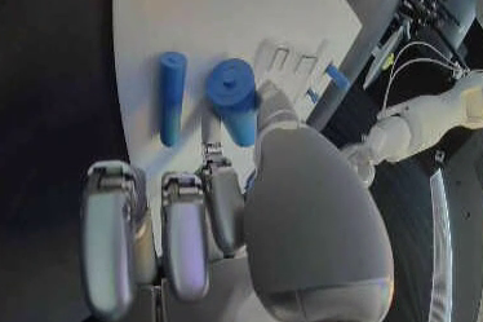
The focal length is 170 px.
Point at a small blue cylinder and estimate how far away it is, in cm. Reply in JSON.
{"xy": [173, 65], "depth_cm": 7.7}
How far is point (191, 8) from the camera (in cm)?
7.7
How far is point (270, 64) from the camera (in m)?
0.141
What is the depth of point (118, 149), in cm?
9.9
